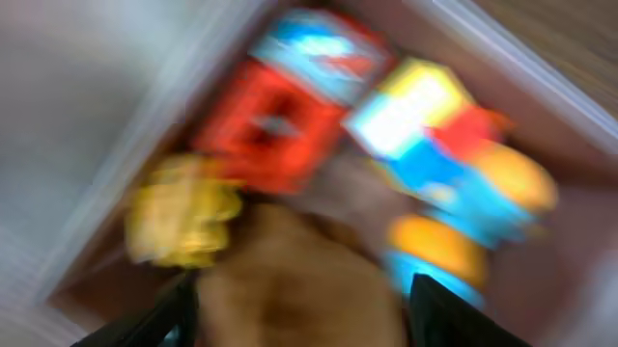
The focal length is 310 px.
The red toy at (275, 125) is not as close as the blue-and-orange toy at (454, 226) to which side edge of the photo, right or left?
Right.
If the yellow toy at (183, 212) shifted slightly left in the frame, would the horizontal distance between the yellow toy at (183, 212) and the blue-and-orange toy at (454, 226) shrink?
No.
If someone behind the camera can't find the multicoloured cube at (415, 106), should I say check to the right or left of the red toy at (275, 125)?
Right.
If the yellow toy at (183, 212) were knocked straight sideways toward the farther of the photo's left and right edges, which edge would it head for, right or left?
Right.
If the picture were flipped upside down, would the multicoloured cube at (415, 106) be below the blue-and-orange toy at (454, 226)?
Yes.
